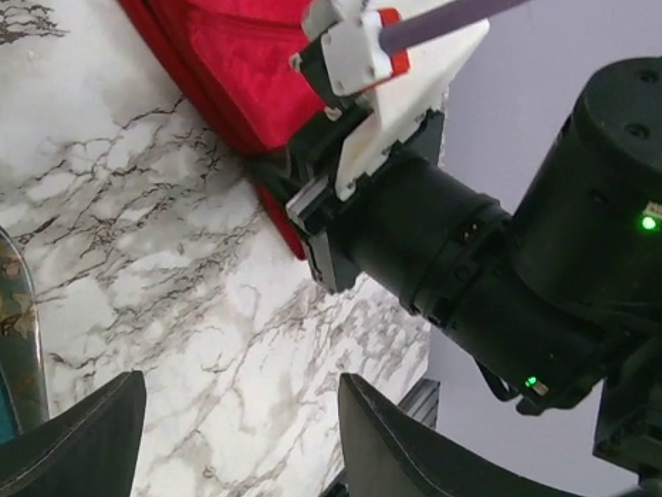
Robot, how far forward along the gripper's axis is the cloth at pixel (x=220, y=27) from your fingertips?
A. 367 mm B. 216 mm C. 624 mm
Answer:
B. 216 mm
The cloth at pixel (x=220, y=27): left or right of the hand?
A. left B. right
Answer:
A. left
